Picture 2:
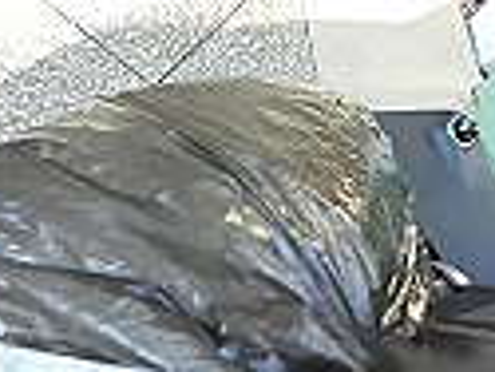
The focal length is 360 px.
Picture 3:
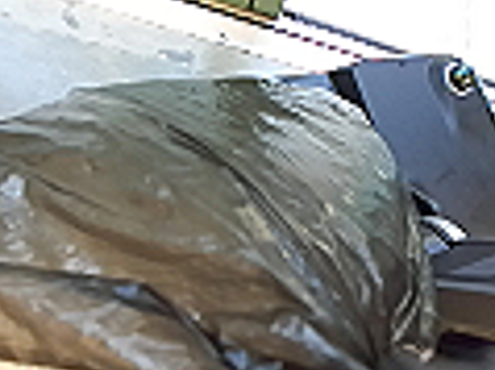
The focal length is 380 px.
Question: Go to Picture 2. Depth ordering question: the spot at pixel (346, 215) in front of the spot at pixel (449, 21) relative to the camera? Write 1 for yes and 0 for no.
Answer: 1

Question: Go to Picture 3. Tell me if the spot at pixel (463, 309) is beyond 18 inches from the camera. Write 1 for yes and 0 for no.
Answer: 0

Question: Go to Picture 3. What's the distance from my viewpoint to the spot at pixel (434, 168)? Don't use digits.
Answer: twenty-one inches

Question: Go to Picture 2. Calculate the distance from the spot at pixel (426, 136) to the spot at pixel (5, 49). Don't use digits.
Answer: thirty-two inches

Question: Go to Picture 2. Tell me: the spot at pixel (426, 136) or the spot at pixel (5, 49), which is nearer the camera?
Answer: the spot at pixel (426, 136)

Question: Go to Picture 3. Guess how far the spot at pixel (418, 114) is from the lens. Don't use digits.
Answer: twenty-two inches

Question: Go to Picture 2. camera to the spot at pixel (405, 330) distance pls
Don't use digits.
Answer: six inches

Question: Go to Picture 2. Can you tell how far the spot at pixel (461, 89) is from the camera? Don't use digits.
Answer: forty-one inches

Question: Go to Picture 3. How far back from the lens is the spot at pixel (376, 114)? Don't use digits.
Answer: twenty-two inches

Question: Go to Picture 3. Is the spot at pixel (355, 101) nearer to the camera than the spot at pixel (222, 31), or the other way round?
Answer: the spot at pixel (355, 101)

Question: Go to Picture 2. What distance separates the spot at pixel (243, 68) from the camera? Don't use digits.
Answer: thirty-four inches

